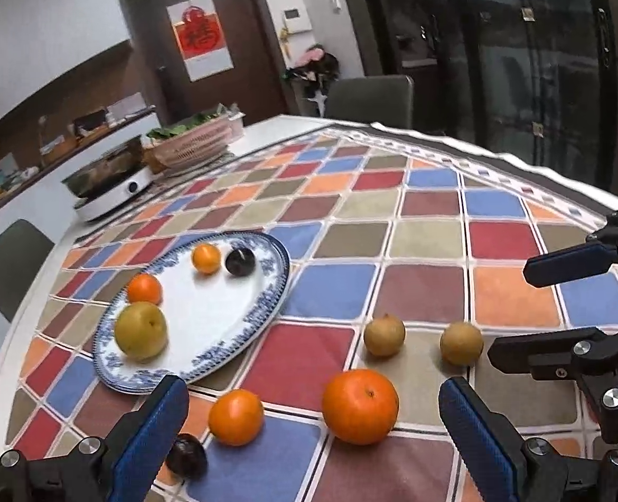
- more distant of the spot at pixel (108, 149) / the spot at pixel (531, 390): the spot at pixel (108, 149)
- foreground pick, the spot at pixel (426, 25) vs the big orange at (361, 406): the big orange at (361, 406)
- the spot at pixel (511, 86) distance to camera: 1062 mm
